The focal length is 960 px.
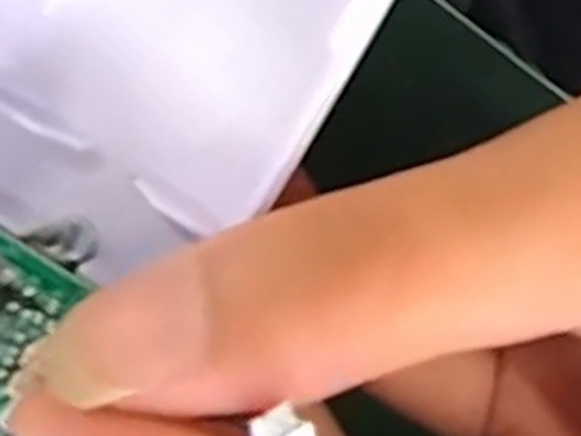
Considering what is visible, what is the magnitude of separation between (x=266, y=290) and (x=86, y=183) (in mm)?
38

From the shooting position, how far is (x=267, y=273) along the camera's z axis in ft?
0.328

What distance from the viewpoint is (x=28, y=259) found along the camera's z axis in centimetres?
11.7

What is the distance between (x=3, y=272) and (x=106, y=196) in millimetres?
16

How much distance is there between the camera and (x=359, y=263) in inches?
3.78

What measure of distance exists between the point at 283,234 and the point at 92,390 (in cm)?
2.5

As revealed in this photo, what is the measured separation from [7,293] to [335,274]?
1.72 inches

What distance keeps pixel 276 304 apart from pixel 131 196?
0.117 feet

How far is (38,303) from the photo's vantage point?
0.385 ft

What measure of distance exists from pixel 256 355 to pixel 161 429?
0.51 inches

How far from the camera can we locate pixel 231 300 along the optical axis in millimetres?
100

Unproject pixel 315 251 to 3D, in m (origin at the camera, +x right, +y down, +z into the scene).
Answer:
(0.003, 0.003, 0.099)

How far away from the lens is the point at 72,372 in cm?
10.2

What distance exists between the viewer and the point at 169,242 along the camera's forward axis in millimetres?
124

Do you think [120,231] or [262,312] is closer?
[262,312]

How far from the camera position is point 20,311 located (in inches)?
4.64

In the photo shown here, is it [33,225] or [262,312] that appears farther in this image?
[33,225]

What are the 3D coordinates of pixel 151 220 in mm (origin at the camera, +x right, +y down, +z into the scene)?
(-18, 0, 125)

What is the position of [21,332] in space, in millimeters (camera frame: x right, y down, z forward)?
(-32, 14, 118)

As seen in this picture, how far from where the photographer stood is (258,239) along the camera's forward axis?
10.3 centimetres
